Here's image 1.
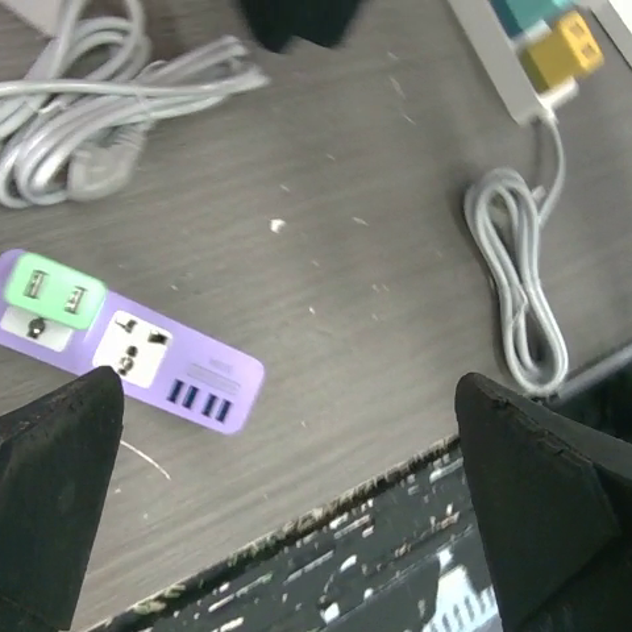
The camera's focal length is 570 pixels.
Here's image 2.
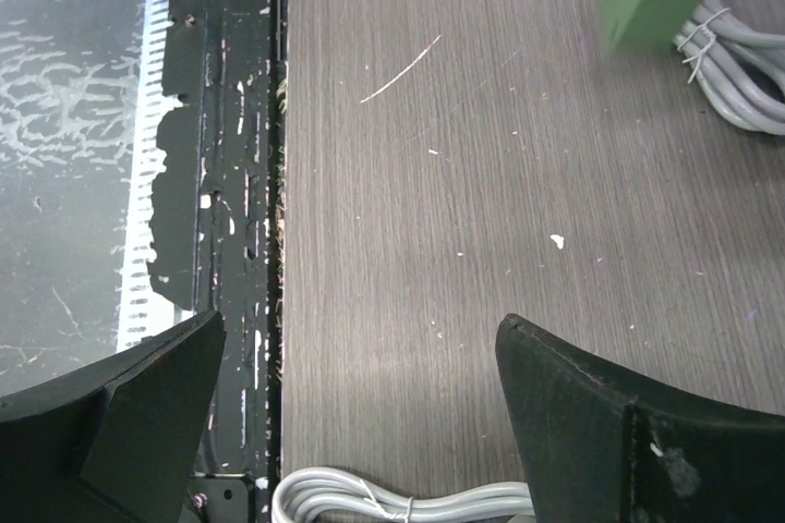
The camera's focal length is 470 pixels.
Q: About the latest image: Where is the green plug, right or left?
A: right
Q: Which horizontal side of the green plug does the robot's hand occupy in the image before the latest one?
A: right
